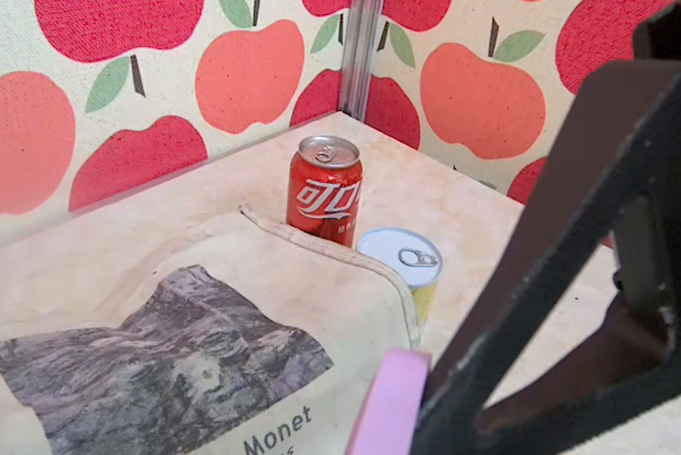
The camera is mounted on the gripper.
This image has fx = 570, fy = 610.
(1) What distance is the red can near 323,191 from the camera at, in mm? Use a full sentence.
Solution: The red can near 323,191 sits 486 mm from the camera.
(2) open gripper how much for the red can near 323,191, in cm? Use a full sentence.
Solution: To fit around the red can near 323,191, the fingers should spread 6 cm.
